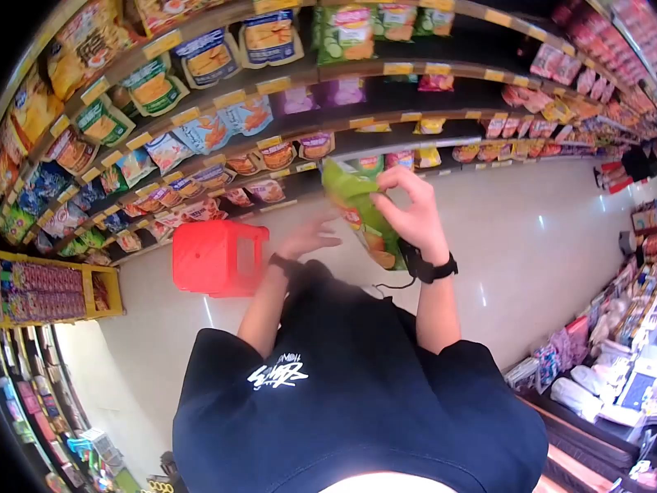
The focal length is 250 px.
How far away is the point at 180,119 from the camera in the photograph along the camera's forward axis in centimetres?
52.1

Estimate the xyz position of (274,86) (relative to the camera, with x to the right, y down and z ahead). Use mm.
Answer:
(-144, -401, 535)

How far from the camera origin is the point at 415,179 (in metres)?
0.295

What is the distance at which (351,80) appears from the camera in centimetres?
68.7

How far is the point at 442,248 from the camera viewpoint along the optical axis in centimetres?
32.2

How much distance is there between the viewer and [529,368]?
3.497 ft

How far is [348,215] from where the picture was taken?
0.400 metres

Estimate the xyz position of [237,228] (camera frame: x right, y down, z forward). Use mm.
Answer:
(-391, -78, 1036)

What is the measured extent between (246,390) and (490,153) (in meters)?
1.701

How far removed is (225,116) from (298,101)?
0.780 ft

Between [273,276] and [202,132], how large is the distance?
551 millimetres

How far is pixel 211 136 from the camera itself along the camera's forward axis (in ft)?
2.319

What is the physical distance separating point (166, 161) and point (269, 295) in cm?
64.6

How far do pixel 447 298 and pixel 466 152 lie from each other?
4.200ft

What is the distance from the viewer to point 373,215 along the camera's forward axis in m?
0.356

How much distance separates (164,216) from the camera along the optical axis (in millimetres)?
1061

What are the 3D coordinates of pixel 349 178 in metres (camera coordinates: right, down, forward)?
(0.030, -0.101, 0.364)
